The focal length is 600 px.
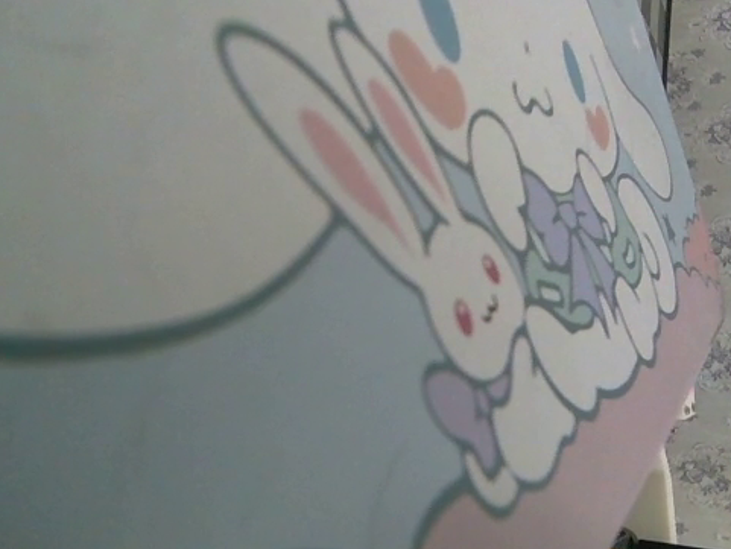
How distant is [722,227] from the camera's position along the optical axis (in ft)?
1.923

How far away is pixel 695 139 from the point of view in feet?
1.993

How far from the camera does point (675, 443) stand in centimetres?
59.1

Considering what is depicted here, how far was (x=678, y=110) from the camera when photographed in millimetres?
620
